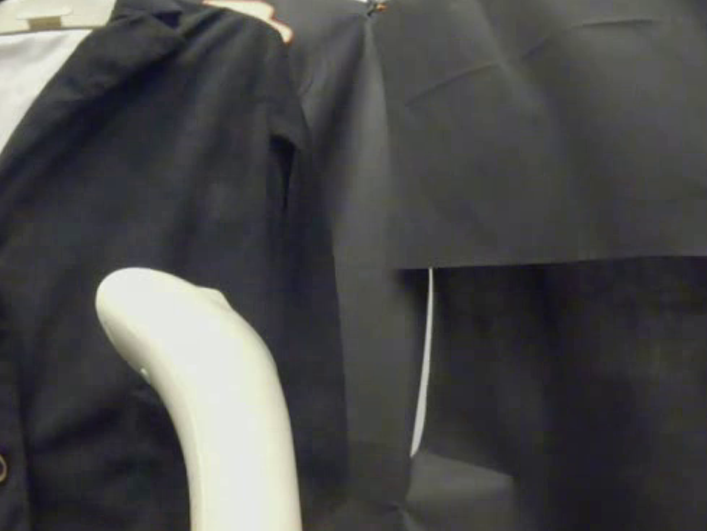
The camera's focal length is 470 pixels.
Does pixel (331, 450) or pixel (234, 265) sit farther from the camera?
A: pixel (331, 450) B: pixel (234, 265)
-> A
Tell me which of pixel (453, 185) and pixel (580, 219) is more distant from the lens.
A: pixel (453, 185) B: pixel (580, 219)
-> A
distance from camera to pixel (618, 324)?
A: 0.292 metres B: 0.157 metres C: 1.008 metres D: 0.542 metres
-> D
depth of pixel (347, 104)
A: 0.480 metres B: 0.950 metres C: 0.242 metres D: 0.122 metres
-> B
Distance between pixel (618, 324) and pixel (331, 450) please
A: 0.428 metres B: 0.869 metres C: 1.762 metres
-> A
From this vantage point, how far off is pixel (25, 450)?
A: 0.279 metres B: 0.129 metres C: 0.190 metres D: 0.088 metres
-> C
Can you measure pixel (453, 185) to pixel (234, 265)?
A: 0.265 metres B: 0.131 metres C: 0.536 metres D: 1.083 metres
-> C
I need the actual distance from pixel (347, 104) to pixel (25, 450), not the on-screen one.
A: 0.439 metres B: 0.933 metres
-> B
